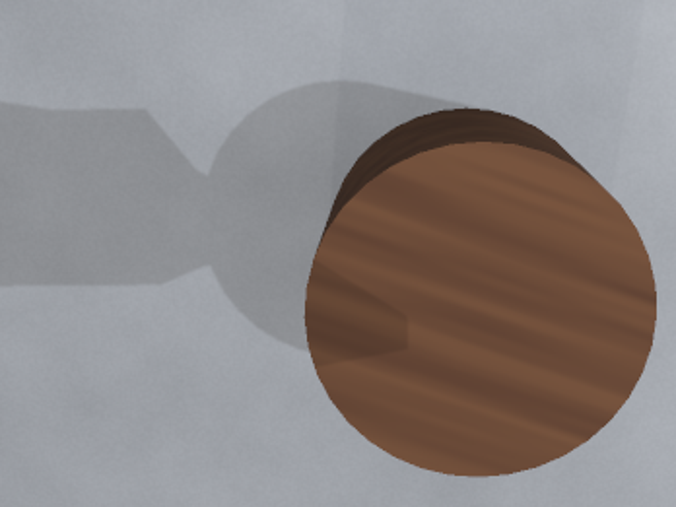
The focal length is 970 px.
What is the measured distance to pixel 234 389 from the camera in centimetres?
21.1

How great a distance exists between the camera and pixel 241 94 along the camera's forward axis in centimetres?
19.5

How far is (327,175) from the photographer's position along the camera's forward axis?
0.198 m

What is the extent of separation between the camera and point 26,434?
0.217 metres

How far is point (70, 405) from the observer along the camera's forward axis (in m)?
0.215
